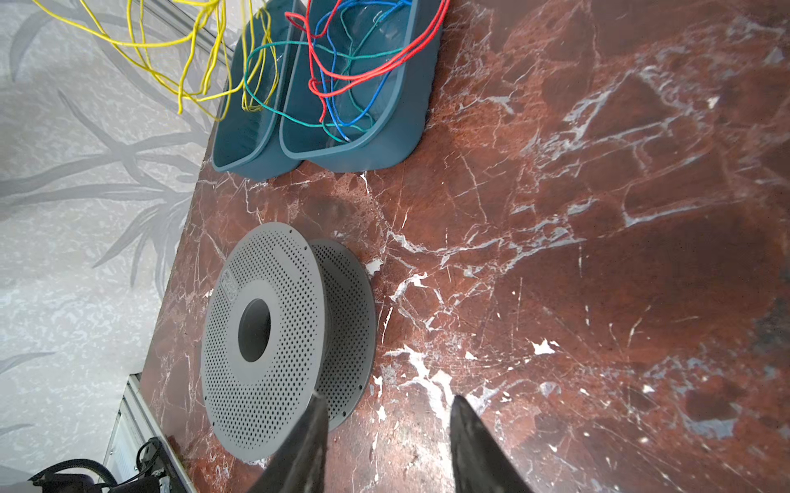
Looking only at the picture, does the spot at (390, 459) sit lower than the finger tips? Yes
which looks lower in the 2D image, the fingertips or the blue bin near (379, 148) The fingertips
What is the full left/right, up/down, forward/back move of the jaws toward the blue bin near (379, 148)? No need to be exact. Left by 1 mm, up by 51 mm and forward by 195 mm
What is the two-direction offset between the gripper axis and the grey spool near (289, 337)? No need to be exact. Left by 77 mm and down by 79 mm
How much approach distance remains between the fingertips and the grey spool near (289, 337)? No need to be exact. 115 mm
